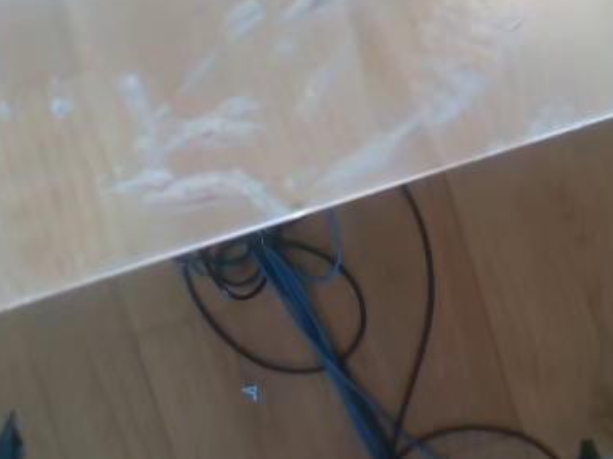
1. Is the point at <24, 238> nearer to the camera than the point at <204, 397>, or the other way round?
The point at <24, 238>
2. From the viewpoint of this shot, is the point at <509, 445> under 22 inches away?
Nope
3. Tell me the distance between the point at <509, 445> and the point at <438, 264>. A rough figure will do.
7 inches
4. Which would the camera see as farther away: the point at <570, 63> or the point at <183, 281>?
The point at <183, 281>
